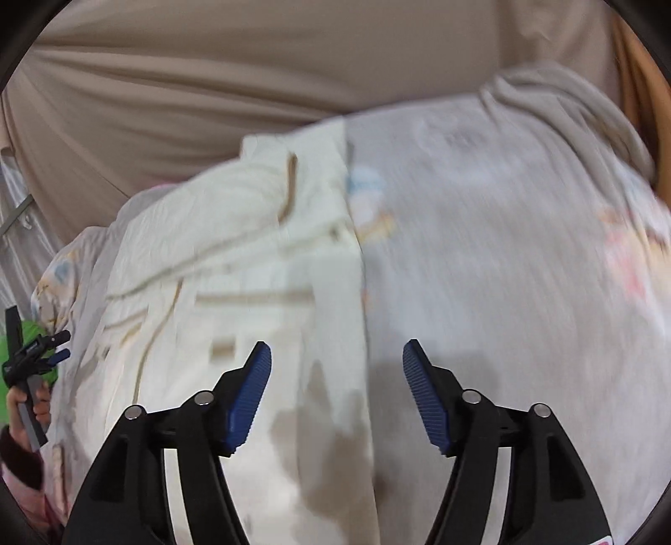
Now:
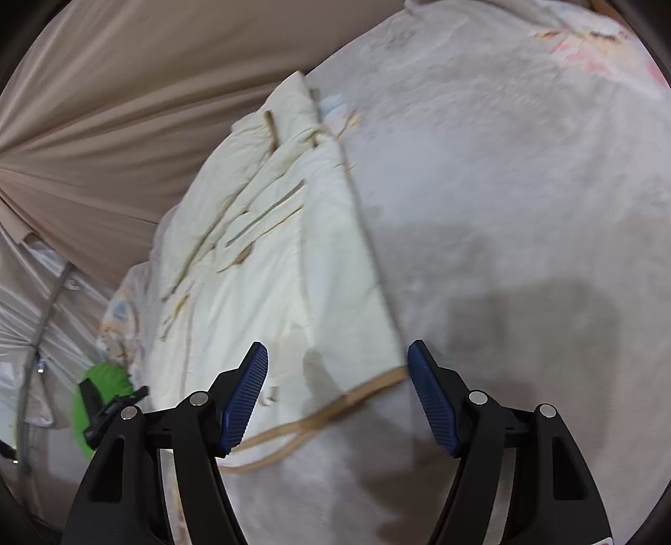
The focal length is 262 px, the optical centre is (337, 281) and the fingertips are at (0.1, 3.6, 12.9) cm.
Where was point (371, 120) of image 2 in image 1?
[405, 239]
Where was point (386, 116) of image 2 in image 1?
[425, 244]
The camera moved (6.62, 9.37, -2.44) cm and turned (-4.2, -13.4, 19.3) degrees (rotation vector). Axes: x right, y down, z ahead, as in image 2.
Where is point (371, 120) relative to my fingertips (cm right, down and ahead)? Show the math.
In image 1: (405, 239)
Lens distortion: large, but it mostly cancels out here
With the camera's turn undone = (405, 239) rotated by (4.2, 13.4, -19.3) degrees = (453, 181)
Parallax in x = 453 - 371 = 82 px
Pixels from centre = 453 - 337 = 116 px
Depth = (focal length * move right - pixels from centre * move ahead) / parallax = (262 * 6.62 - 116 * (-2.44)) / 82 = (1734.44 - (-283.04)) / 82 = 2017.48 / 82 = 24.6 cm
Right of the camera ~ 3.7 cm
Down from the camera ~ -17.7 cm
Offset = (right, down, depth) - fingertips = (3.7, -17.7, 24.6) - (0.1, 3.6, 12.9) = (3.6, -21.3, 11.7) cm
Between the fingers? no
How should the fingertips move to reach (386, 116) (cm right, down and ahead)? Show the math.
In image 1: (425, 244)
Lens distortion: large, but it mostly cancels out here
With the camera's turn undone = (425, 244) rotated by (4.2, 13.4, -19.3) degrees = (478, 177)
Parallax in x = 478 - 386 = 92 px
Pixels from centre = 478 - 337 = 141 px
Depth = (focal length * move right - pixels from centre * move ahead) / parallax = (262 * 6.62 - 141 * (-2.44)) / 92 = (1734.44 - (-344.04)) / 92 = 2078.48 / 92 = 22.6 cm
Right of the camera ~ 5.1 cm
Down from the camera ~ -17.0 cm
Offset = (right, down, depth) - fingertips = (5.1, -17.0, 22.6) - (0.1, 3.6, 12.9) = (5.0, -20.6, 9.7) cm
Between the fingers? no
